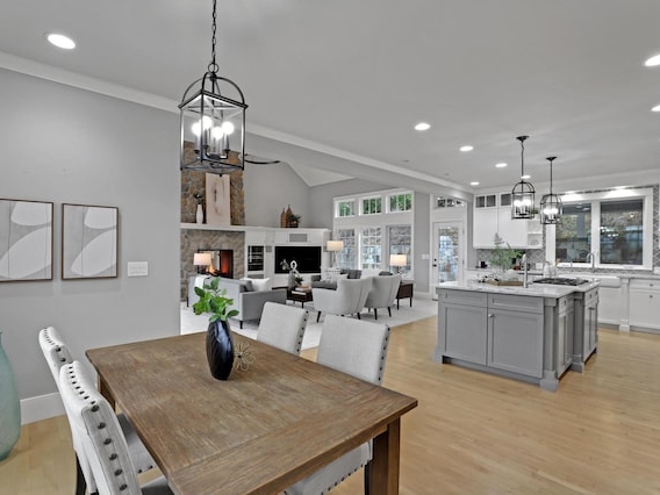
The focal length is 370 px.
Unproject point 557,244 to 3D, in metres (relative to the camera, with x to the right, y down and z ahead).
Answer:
(4.27, -0.05, 7.26)

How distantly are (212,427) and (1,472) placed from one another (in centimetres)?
189

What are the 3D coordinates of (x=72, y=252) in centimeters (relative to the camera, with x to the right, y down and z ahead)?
(-197, 4, 277)

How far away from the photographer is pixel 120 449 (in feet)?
3.09

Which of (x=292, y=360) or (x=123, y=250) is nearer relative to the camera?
(x=292, y=360)

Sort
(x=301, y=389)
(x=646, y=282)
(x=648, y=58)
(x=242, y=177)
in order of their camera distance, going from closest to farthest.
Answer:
(x=301, y=389) → (x=648, y=58) → (x=646, y=282) → (x=242, y=177)

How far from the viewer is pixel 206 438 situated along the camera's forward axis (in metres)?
1.13

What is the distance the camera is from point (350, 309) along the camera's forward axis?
6.12 meters

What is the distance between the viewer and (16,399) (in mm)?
2254

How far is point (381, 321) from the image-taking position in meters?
6.51

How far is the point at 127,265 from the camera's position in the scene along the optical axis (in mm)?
3044

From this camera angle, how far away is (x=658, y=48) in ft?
8.28

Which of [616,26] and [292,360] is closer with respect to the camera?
[292,360]

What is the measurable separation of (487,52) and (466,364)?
3071 mm

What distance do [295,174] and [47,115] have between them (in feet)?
30.2

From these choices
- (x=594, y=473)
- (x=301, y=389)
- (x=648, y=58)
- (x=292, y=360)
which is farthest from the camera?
(x=648, y=58)

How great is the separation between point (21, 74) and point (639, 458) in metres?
4.87

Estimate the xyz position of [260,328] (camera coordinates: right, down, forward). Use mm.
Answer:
(-469, 545, 2501)

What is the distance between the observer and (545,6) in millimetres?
2070

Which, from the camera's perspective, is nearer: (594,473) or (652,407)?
(594,473)

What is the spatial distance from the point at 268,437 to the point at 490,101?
337cm

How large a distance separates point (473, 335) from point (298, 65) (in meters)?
3.16

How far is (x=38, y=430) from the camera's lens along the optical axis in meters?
2.54
